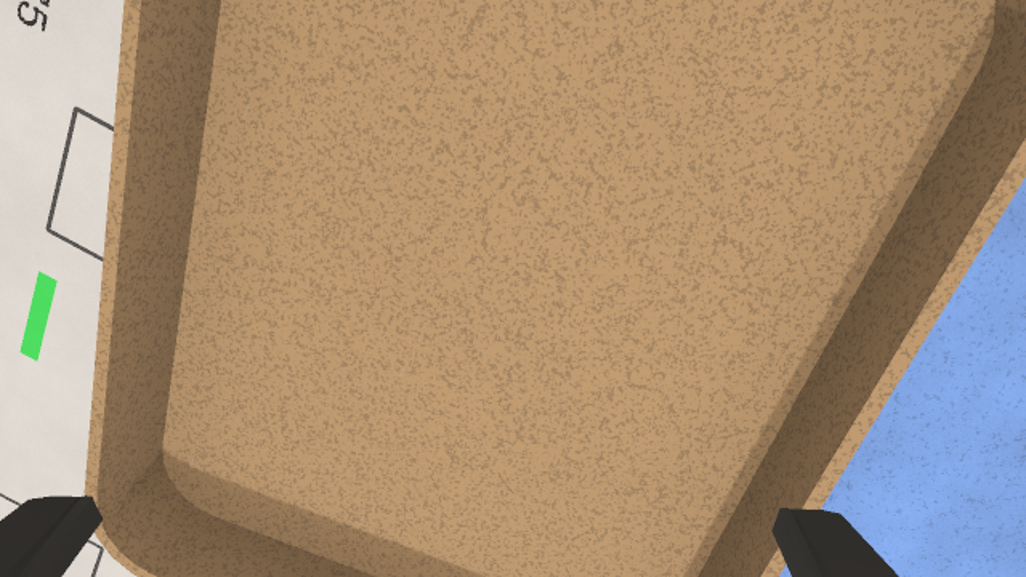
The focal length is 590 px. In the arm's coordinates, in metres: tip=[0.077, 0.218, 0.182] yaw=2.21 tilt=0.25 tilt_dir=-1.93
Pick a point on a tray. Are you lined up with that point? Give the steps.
Tray: pixel (525, 273)
Spot straight below the gripper: (534, 268)
Gap right in the image ≈ -0.003 m
Gap up in the image ≈ -0.002 m
Image right, in the arm's axes = (cos(yaw), sin(yaw)) = (cos(2.21), sin(2.21)) = (-0.597, 0.803)
Image up, in the arm's axes = (-sin(yaw), cos(yaw)) = (-0.803, -0.597)
Move = gap right × image right + gap up × image up = -0.003 × (-0.597, 0.803) + (-0.002) × (-0.803, -0.597) = (0.003, -0.001) m
Goal = tip + move = (0.077, 0.218) + (0.003, -0.001) = (0.080, 0.217) m
Length of the move = √(0.003² + (-0.001)²) = 0.003 m
Lined up (within 0.02 m)? 0.003 < 0.02, so yes
